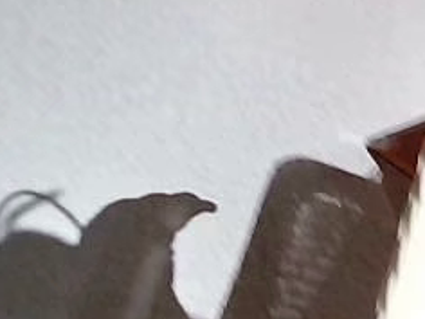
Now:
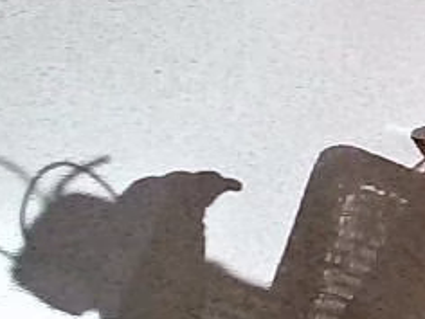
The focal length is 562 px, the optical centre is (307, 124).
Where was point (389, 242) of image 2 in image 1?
[345, 250]
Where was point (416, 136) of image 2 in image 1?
[372, 146]
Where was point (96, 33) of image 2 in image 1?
[43, 51]
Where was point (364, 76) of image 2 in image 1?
[317, 88]
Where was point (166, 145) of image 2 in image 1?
[118, 162]
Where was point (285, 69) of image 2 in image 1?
[237, 83]
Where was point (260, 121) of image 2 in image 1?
[212, 135]
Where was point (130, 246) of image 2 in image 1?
[80, 264]
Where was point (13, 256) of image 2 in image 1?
out of view
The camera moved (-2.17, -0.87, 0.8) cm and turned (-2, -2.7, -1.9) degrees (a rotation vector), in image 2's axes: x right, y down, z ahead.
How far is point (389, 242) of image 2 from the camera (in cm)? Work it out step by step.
In image 1: (345, 250)
Lens distortion: small
With the camera's turn undone = (345, 250) rotated by (2, 2.7, 1.9) degrees = (367, 232)
Shift in x = 367 - 389 = -22 px
Pixels from centre = 367 - 307 = 60 px
Depth = (focal length * move right - pixels from centre * move ahead) / shift = (562 * (-2.17) - 60 * 0.8) / (-22) = (-1219.54 - 48) / (-22) = -1267.54 / (-22) = 57.6 cm
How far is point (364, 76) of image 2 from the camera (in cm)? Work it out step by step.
In image 1: (317, 88)
Lens distortion: small
With the camera's turn undone = (317, 88) rotated by (2, 2.7, 1.9) degrees = (345, 69)
Shift in x = 345 - 364 = -19 px
Pixels from centre = 345 - 307 = 38 px
Depth = (focal length * move right - pixels from centre * move ahead) / shift = (562 * (-2.17) - 38 * 0.8) / (-19) = (-1219.54 - 30.4) / (-19) = -1249.94 / (-19) = 65.8 cm
